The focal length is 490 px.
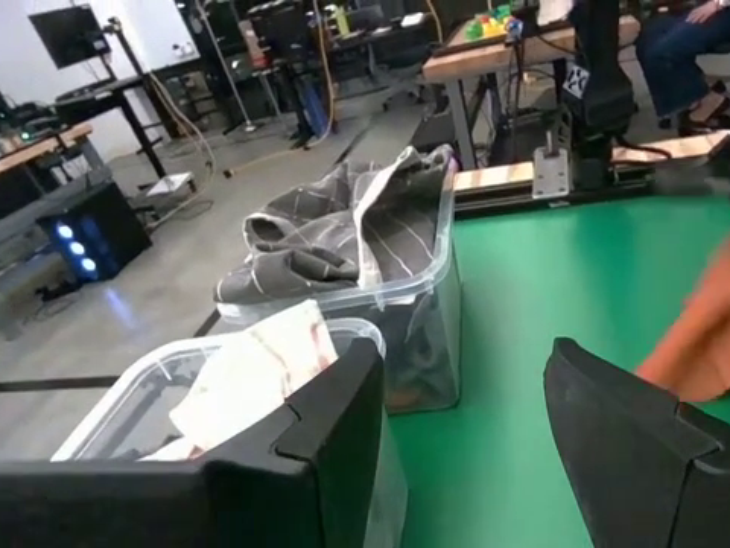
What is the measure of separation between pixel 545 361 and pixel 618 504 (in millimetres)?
400

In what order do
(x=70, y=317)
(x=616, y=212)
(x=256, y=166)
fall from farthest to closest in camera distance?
(x=256, y=166)
(x=70, y=317)
(x=616, y=212)

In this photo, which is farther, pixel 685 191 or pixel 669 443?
pixel 685 191

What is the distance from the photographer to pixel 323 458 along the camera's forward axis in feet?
0.203

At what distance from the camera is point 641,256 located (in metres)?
0.525

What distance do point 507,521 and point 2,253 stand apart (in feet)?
12.889

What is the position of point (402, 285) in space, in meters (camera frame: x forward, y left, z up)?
(0.364, -0.028, -0.008)

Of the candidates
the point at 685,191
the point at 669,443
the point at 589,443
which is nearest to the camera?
the point at 669,443

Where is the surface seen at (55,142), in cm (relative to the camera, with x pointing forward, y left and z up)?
(339.3, 198.7, 85.1)

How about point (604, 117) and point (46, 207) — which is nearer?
point (604, 117)

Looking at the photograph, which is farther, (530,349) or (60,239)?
(60,239)

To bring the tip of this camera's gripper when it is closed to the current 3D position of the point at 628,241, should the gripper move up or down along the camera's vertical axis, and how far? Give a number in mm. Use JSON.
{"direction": "up", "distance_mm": 59}

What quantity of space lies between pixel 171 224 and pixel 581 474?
4167mm

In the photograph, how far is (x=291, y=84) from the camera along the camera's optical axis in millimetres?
4561

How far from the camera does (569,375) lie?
8.5 centimetres

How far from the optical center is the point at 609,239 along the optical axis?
1.876 ft

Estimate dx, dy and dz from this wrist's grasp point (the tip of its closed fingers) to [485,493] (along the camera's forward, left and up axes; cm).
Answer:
(24.9, -6.8, -14.4)

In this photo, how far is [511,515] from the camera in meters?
0.336

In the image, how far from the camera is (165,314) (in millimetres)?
2705

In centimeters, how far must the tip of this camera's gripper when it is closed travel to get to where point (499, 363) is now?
37.8

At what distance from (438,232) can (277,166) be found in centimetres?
414.6

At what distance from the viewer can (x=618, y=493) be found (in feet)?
0.229

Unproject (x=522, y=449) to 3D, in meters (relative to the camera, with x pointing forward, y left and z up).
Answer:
(0.377, -0.125, -0.139)

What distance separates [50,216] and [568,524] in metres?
3.609

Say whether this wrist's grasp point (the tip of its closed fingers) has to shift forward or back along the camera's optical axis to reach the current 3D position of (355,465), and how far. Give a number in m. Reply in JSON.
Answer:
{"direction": "back", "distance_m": 0.030}

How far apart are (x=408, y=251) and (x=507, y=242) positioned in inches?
10.89

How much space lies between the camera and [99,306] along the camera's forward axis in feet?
10.067
